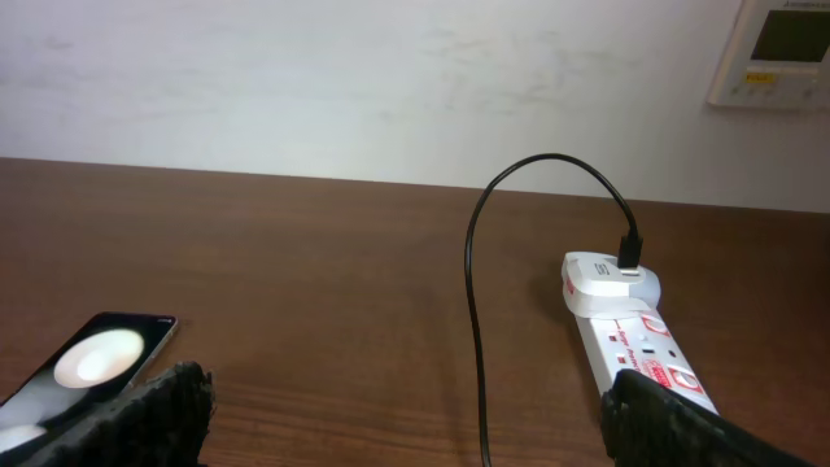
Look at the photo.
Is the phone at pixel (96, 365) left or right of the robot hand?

Left

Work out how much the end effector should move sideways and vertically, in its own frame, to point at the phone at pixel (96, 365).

23.0 cm to the left; 14.3 cm down

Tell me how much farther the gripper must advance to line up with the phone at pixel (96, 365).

Roughly 16.3 cm

